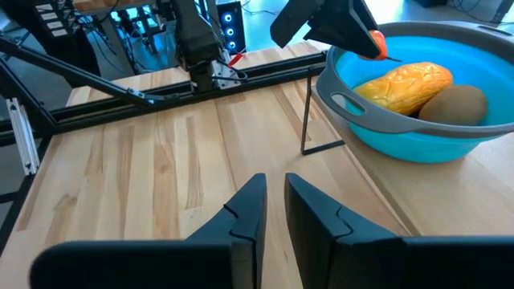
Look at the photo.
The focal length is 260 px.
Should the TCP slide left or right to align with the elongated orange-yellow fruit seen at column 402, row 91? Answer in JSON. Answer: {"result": "right"}
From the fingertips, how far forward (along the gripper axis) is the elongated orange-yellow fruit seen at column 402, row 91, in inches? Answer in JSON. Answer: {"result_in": 7.4}
